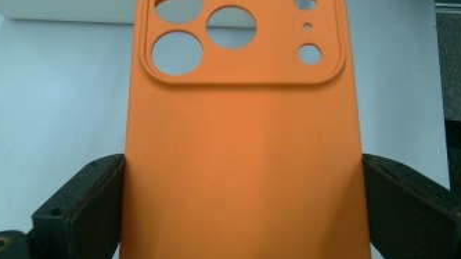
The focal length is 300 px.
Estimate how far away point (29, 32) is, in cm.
28.2
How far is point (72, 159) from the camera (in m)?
0.221
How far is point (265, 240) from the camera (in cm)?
8.2
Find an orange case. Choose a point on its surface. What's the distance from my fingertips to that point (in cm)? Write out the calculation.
Where the fingertips would meet: at (234, 173), depth ≈ 11.4 cm
Orange case: at (247, 247), depth ≈ 8.1 cm
Forward = object depth − fingertip depth = 8.1 − 11.4 = -3.3 cm
Right of the fingertips ≈ 0.1 cm
Down from the fingertips ≈ 1.8 cm
Straight-line distance = √(forward² + right² + down²) = √((-3.3)² + 0.1² + 1.8²) = 3.8 cm
